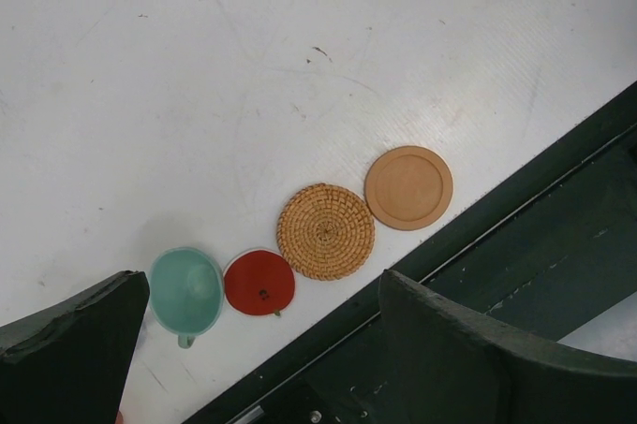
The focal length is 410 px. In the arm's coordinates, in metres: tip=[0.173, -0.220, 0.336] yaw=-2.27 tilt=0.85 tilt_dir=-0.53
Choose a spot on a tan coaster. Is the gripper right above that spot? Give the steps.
Tan coaster: at (409, 187)
Where the gripper would land: (314, 232)
Gap right in the image ~ 0.100 m
Gap up in the image ~ 0.050 m
Image right, in the arm's axes = (cos(yaw), sin(yaw)) = (cos(-2.27), sin(-2.27)) = (-0.644, -0.765)
Image up, in the arm's axes = (-sin(yaw), cos(yaw)) = (0.765, -0.644)
Move = gap right * image right + gap up * image up = 0.100 * (-0.644, -0.765) + 0.050 * (0.765, -0.644) = (-0.026, -0.109) m
Target = tip + move = (0.173, -0.220) + (-0.026, -0.109) = (0.147, -0.329) m
Length of the move = sqrt((-0.026)**2 + (-0.109)**2) = 0.112 m
Lined up (within 0.02 m)? 0.112 >= 0.02, so no
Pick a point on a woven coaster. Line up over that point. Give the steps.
Woven coaster: at (327, 232)
Where the gripper would land: (314, 232)
Gap right in the image ~ 0.014 m
Gap up in the image ~ 0.001 m
Image right, in the arm's axes = (cos(yaw), sin(yaw)) = (cos(-2.27), sin(-2.27)) = (-0.644, -0.765)
Image up, in the arm's axes = (-sin(yaw), cos(yaw)) = (0.765, -0.644)
Move = gap right * image right + gap up * image up = 0.014 * (-0.644, -0.765) + 0.001 * (0.765, -0.644) = (-0.008, -0.011) m
Target = tip + move = (0.173, -0.220) + (-0.008, -0.011) = (0.165, -0.231) m
Length of the move = sqrt((-0.008)**2 + (-0.011)**2) = 0.014 m
Lined up to begin with (within 0.02 m)? 0.014 < 0.02, so yes
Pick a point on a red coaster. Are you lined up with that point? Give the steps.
Red coaster: at (260, 283)
Where the gripper would land: (314, 232)
Gap right in the image ~ -0.062 m
Gap up in the image ~ -0.060 m
Image right, in the arm's axes = (cos(yaw), sin(yaw)) = (cos(-2.27), sin(-2.27)) = (-0.644, -0.765)
Image up, in the arm's axes = (-sin(yaw), cos(yaw)) = (0.765, -0.644)
Move = gap right * image right + gap up * image up = -0.062 * (-0.644, -0.765) + (-0.060) * (0.765, -0.644) = (-0.006, 0.086) m
Target = tip + move = (0.173, -0.220) + (-0.006, 0.086) = (0.167, -0.134) m
Length of the move = sqrt((-0.006)**2 + 0.086**2) = 0.086 m
Lined up (within 0.02 m)? 0.086 >= 0.02, so no
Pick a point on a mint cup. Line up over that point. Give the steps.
Mint cup: at (185, 291)
Where the gripper would land: (314, 232)
Gap right in the image ~ -0.150 m
Gap up in the image ~ -0.071 m
Image right, in the arm's axes = (cos(yaw), sin(yaw)) = (cos(-2.27), sin(-2.27)) = (-0.644, -0.765)
Image up, in the arm's axes = (-sin(yaw), cos(yaw)) = (0.765, -0.644)
Move = gap right * image right + gap up * image up = -0.150 * (-0.644, -0.765) + (-0.071) * (0.765, -0.644) = (0.042, 0.160) m
Target = tip + move = (0.173, -0.220) + (0.042, 0.160) = (0.215, -0.060) m
Length of the move = sqrt(0.042**2 + 0.160**2) = 0.165 m
Lined up to begin with (within 0.02 m)? 0.165 >= 0.02, so no
